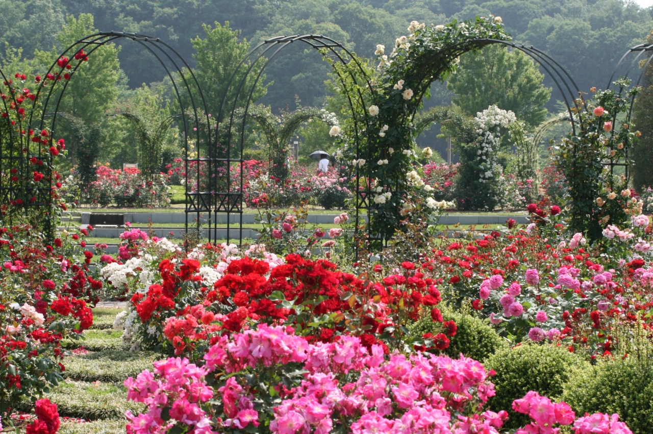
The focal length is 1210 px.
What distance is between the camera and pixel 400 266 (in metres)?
10.2

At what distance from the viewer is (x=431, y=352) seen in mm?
7184

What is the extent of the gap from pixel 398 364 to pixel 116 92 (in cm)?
5283

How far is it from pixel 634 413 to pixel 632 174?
2970 centimetres

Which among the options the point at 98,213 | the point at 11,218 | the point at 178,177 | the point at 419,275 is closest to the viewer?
the point at 419,275

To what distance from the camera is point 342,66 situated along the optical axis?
15344mm

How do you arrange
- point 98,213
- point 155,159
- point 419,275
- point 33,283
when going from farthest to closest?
point 155,159
point 98,213
point 33,283
point 419,275

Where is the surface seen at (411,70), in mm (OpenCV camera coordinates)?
(1028, -1767, 14516)

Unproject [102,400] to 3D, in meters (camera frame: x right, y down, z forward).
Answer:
(-1.35, 1.11, 7.29)

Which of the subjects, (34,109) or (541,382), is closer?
(541,382)

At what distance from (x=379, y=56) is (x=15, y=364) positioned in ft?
31.6

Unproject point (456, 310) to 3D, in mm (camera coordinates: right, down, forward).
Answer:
(949, 680, 8789)

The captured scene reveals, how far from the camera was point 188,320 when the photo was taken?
15.5 ft

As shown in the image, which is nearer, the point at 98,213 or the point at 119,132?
the point at 98,213

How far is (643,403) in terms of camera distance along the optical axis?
497 centimetres

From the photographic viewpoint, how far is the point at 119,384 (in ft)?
26.1

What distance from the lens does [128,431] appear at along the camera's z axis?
3.88m

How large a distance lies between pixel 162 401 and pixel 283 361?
0.42m

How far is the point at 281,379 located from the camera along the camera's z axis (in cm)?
392

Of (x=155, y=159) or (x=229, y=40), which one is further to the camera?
(x=229, y=40)

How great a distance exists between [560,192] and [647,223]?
17064 millimetres

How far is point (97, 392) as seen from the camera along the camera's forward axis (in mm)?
7602

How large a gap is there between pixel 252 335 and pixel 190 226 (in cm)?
1707
